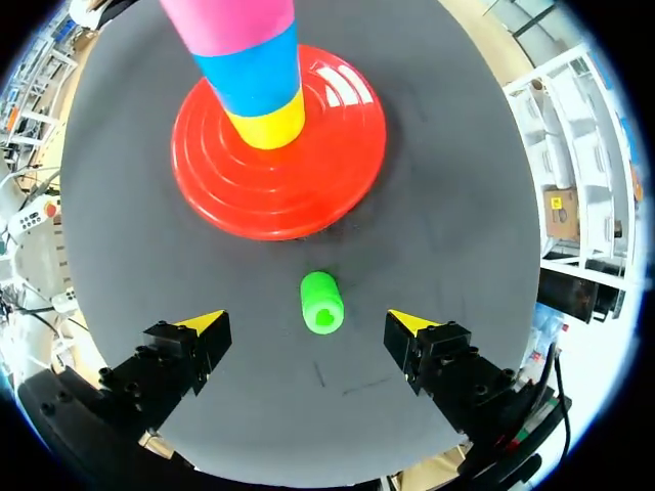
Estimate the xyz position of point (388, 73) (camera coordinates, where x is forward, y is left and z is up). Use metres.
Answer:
(0.150, -0.068, 0.156)

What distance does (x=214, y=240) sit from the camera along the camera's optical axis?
0.16 meters

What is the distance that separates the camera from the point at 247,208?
0.14 meters

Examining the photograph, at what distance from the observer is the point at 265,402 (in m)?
0.17

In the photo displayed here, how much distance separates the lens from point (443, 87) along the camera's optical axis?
0.15m

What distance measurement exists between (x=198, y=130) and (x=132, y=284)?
167 mm

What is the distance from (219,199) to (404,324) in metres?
0.13

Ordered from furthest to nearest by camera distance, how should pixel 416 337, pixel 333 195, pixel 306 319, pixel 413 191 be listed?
pixel 413 191, pixel 333 195, pixel 306 319, pixel 416 337

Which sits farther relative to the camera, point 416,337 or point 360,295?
point 360,295

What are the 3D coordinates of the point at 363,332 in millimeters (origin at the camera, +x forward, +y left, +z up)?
(169, -41, -80)

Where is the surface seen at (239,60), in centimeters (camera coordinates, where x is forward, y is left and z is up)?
(5.2, 2.6, 6.1)

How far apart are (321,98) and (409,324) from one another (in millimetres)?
151

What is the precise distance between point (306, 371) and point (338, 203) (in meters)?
0.15

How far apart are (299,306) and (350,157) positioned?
118mm

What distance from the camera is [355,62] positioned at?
0.15 metres

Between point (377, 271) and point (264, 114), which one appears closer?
point (264, 114)

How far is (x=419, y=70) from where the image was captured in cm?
14.9

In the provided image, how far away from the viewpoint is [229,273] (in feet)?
0.53

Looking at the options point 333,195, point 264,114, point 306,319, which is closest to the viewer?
point 264,114

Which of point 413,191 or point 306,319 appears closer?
point 306,319

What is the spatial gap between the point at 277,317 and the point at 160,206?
0.14m

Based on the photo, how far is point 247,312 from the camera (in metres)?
0.17

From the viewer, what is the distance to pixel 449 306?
0.555 feet
